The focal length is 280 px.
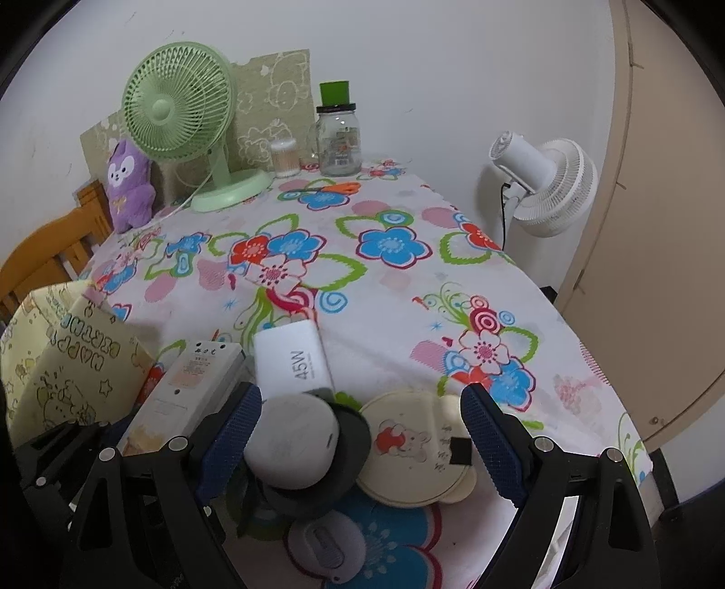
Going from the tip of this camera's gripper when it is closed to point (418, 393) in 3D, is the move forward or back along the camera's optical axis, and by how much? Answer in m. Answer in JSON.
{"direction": "forward", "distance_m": 0.037}

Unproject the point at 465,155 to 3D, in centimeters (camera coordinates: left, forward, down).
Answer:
(-28.3, 62.8, -41.5)

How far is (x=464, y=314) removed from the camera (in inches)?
8.69

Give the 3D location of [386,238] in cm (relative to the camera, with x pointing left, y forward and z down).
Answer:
(-3.0, 30.8, -8.0)

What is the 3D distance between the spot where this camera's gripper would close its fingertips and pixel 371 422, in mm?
39

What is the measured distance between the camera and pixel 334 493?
0.111 m

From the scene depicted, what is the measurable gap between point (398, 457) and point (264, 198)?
1.450 ft

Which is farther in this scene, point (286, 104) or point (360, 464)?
point (286, 104)

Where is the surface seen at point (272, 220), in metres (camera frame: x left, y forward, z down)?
(0.123, 0.364, -0.126)

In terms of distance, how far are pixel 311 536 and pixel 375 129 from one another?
0.697 m

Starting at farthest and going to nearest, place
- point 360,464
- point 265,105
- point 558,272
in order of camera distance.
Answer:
point 558,272
point 265,105
point 360,464

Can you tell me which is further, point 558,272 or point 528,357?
point 558,272

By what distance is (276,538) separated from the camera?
11.1 centimetres

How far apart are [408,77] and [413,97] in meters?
0.055

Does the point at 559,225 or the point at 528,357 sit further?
the point at 559,225

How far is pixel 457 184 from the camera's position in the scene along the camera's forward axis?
688mm

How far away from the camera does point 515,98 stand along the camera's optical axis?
509 millimetres

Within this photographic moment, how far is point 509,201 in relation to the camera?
57.6 centimetres

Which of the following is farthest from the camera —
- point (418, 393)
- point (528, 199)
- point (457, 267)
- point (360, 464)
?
point (528, 199)

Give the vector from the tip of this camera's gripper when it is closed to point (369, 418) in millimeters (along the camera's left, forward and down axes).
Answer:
(-4, 27, 27)

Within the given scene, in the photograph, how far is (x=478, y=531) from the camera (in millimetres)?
106

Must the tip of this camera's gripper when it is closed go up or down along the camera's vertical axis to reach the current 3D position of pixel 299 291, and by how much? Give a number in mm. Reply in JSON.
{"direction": "up", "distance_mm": 54}

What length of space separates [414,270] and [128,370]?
27.4 cm

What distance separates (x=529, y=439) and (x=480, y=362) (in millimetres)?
122

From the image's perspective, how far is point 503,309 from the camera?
0.222 meters

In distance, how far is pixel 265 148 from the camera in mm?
521

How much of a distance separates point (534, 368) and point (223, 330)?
0.841ft
